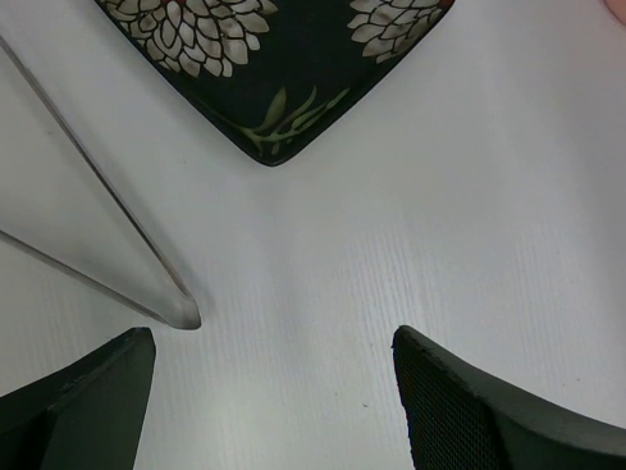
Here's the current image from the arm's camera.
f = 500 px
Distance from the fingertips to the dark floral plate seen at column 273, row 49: 0.248 meters.
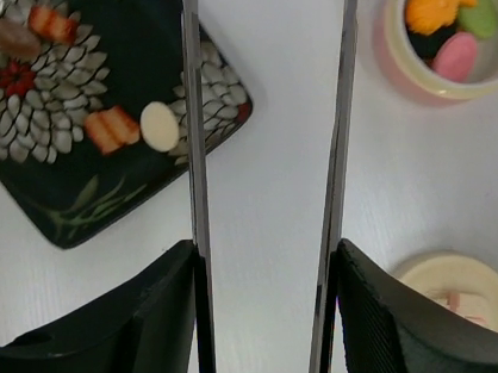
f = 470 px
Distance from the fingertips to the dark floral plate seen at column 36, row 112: 0.291 meters.
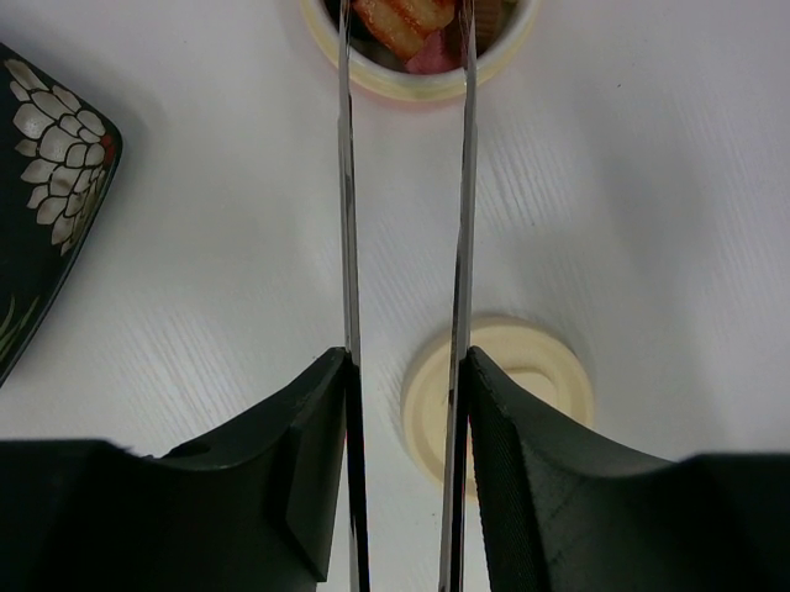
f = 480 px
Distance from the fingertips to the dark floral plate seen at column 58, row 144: 0.233 meters.
